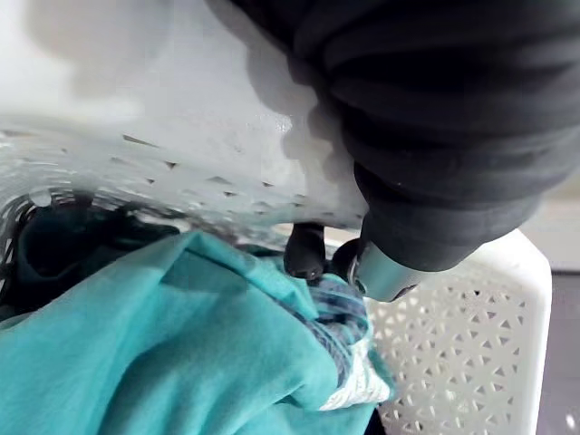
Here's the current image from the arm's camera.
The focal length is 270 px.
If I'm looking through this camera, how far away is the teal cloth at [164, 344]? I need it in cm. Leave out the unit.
9.6
